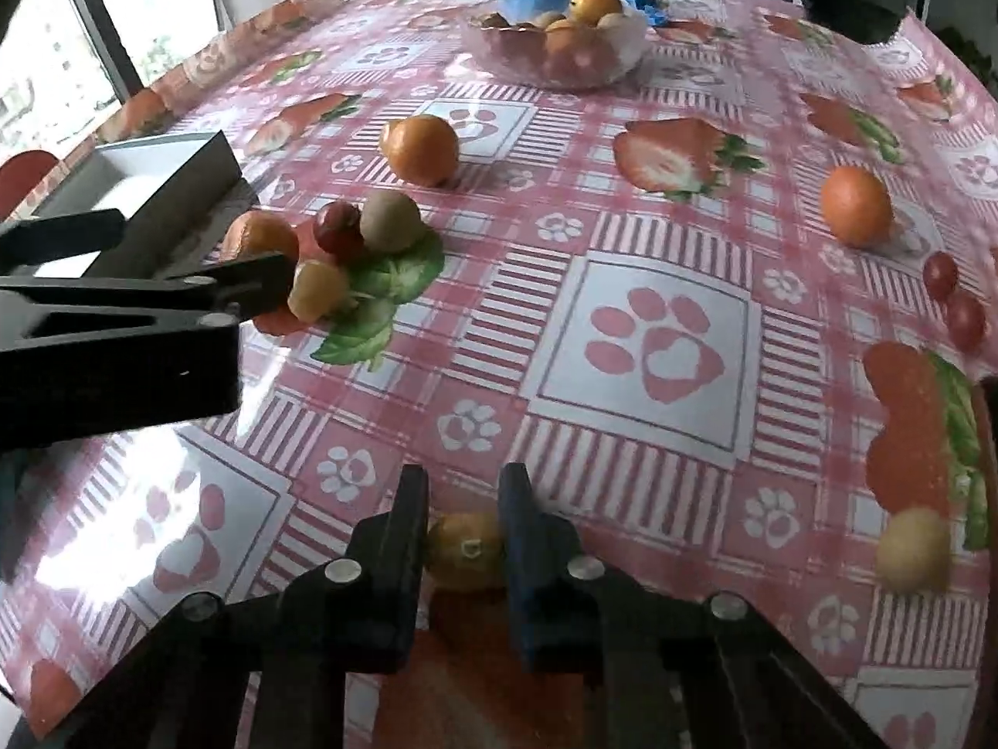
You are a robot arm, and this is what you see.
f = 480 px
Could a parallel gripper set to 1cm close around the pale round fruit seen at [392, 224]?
no
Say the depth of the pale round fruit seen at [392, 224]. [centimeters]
17.6cm
